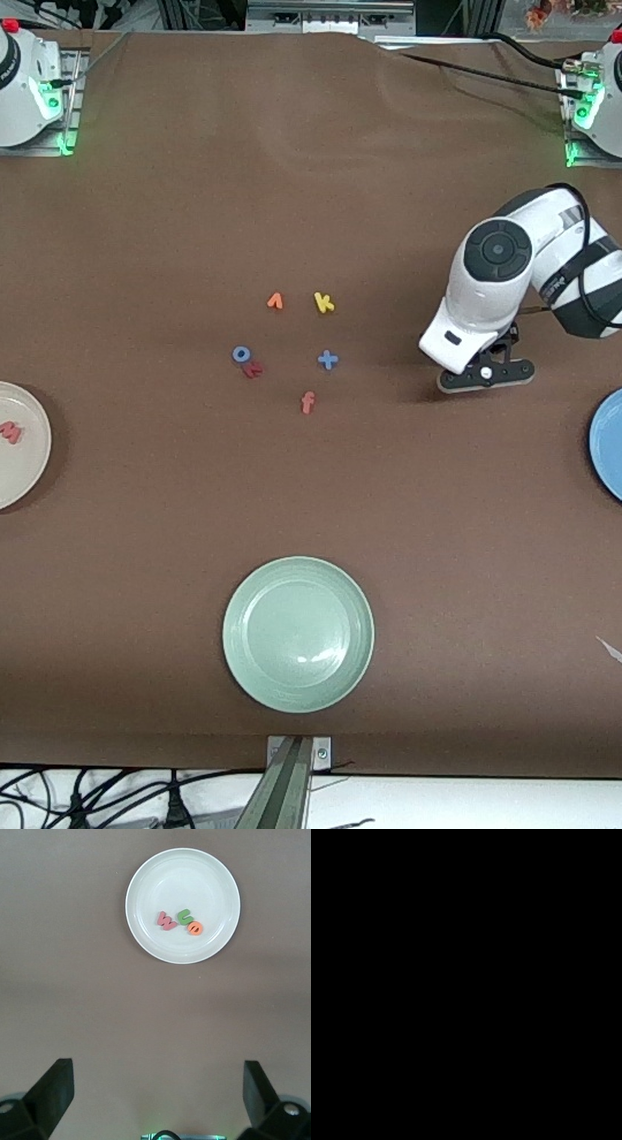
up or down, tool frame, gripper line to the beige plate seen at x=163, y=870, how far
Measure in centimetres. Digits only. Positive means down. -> -17.6
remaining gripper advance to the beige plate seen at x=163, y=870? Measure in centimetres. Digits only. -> 35.7
